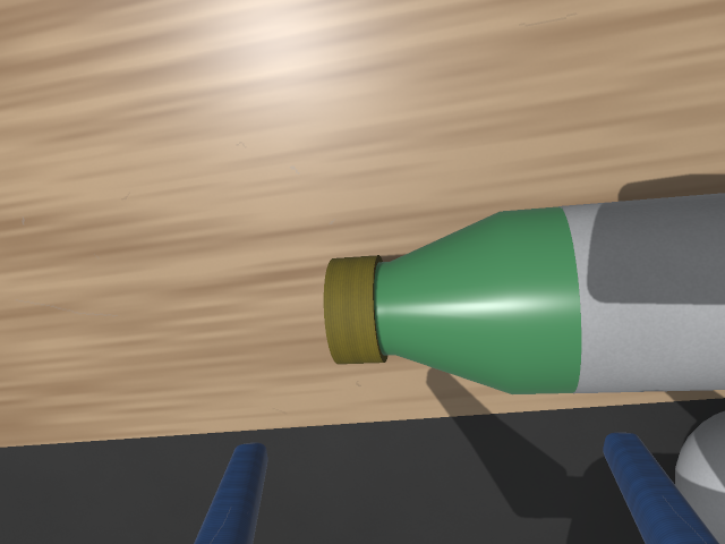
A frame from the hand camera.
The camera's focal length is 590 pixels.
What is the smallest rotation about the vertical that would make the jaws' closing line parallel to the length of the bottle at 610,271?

4 degrees.

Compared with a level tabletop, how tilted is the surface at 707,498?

64 degrees.

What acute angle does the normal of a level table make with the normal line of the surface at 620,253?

42 degrees.

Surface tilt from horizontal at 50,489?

0 degrees.

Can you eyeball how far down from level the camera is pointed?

72 degrees.

